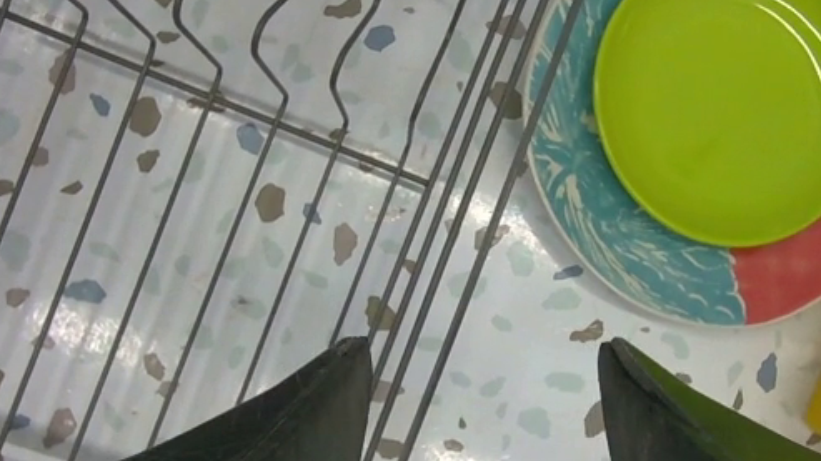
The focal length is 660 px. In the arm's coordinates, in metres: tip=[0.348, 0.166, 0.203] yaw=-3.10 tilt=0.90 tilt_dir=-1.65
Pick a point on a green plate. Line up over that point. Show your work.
Green plate: pixel (731, 79)
Spot straight below the gripper: (429, 311)
Error right in the picture: about 0.156 m
Error up in the picture: about 0.123 m
Picture right, in the arm's axes = (cos(yaw), sin(yaw)) = (cos(-3.10), sin(-3.10)) = (-0.999, -0.042)
Picture up, in the arm's axes = (-sin(yaw), cos(yaw)) = (0.042, -0.999)
Move = error right * picture right + error up * picture up = 0.156 * (-0.999, -0.042) + 0.123 * (0.042, -0.999) = (-0.151, -0.129) m
Goal = tip + move = (0.348, 0.166) + (-0.151, -0.129) = (0.197, 0.037) m
Distance to move = sqrt((-0.151)^2 + (-0.129)^2) = 0.199 m
Lined up before the move (within 0.02 m)? 0.199 >= 0.02, so no
